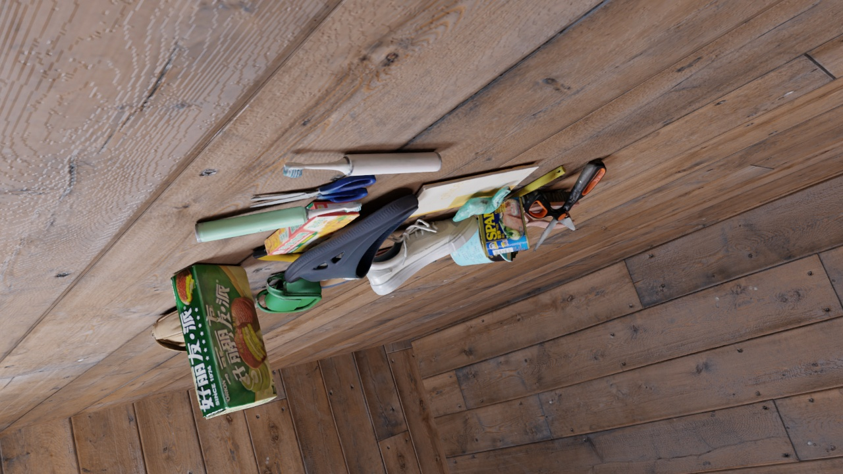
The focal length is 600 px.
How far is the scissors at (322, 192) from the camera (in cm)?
82.0
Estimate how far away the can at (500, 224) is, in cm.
112.0
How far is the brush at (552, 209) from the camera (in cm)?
121.2
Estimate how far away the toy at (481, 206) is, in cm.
105.5
